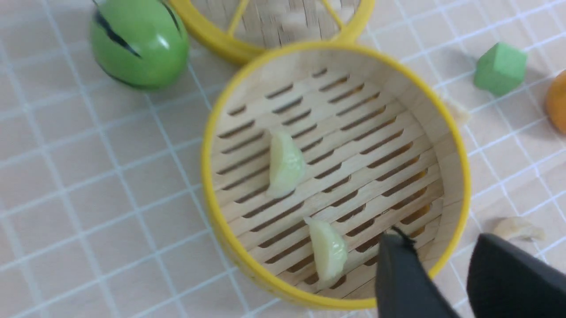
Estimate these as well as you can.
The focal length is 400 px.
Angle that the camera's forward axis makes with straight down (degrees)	18
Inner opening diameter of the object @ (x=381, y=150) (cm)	20.2
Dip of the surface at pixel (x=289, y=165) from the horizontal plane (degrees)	40
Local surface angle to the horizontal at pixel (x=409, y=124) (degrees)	51
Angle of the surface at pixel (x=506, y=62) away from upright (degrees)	88
